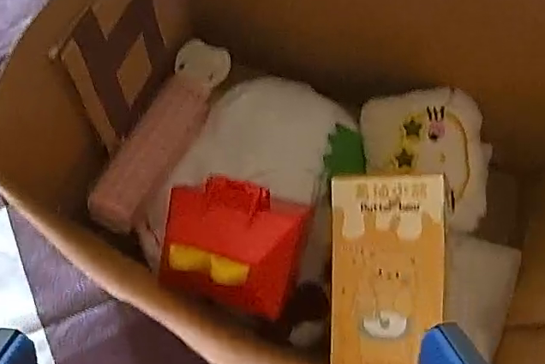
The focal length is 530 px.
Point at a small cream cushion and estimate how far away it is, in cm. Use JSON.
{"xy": [431, 143], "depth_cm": 23.1}
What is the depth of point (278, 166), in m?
0.240
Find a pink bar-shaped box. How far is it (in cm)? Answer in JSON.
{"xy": [144, 152], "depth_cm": 23.4}
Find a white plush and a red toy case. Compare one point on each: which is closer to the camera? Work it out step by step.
White plush: pixel (277, 135), depth ≈ 24.5 cm
Red toy case: pixel (234, 251), depth ≈ 18.4 cm
Compare the depths: 18.4 < 24.5
Closer: red toy case
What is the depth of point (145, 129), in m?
0.239
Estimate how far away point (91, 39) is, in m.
0.174
